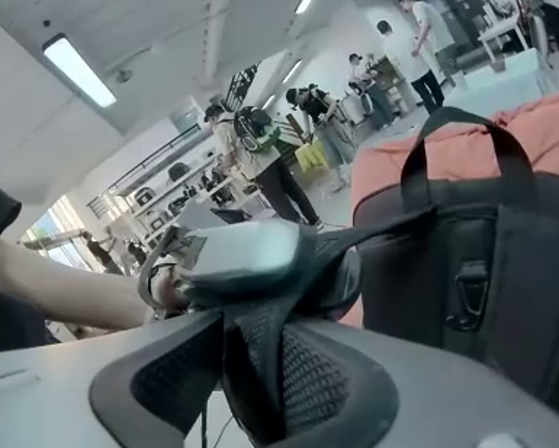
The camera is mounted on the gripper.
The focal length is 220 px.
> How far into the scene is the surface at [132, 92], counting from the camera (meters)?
2.37 m
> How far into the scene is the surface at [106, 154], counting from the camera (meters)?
2.99 m
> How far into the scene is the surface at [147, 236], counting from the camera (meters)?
3.01 m
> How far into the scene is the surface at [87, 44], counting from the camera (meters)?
1.17 m
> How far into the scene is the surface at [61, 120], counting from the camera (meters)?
1.67 m
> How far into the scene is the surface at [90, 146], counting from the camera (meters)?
2.61 m
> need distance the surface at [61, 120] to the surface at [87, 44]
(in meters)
1.07 m
